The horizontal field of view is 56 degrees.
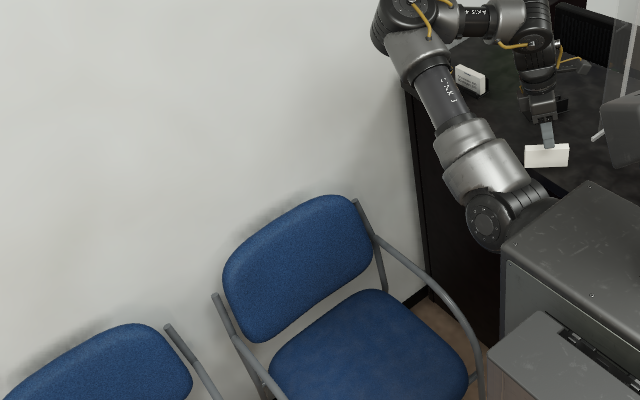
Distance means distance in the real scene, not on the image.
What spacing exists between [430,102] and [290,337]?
4.084 ft

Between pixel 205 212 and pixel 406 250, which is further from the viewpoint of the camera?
pixel 406 250

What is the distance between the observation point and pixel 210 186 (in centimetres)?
152.2

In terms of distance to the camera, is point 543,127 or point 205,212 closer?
point 543,127

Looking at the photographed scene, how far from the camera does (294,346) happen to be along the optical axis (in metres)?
1.799

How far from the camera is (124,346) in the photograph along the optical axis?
4.814 ft

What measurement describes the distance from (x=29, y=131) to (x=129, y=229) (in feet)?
1.127

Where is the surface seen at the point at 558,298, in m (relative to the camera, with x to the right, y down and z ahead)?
(0.289, 0.120, 0.736)

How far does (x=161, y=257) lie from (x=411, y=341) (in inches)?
29.02

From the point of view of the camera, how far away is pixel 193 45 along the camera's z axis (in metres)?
1.308

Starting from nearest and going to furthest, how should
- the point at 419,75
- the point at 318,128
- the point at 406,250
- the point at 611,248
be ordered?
the point at 611,248, the point at 419,75, the point at 318,128, the point at 406,250

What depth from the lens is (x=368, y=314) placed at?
1.825 metres

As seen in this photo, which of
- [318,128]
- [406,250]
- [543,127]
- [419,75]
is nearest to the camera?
[419,75]

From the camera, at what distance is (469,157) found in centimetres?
91.0

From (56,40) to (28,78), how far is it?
9.0 centimetres

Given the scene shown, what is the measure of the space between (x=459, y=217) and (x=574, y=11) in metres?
0.660

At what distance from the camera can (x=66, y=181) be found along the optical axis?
1292 millimetres

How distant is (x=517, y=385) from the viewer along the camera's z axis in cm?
68.5

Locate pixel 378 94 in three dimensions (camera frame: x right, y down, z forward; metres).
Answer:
(0.165, -0.297, 1.707)

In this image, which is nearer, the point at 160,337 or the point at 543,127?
the point at 543,127

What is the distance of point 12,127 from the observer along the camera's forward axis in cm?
117.3

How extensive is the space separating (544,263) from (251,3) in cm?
89.1

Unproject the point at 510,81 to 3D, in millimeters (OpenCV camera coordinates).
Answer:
(498, -310, 1586)
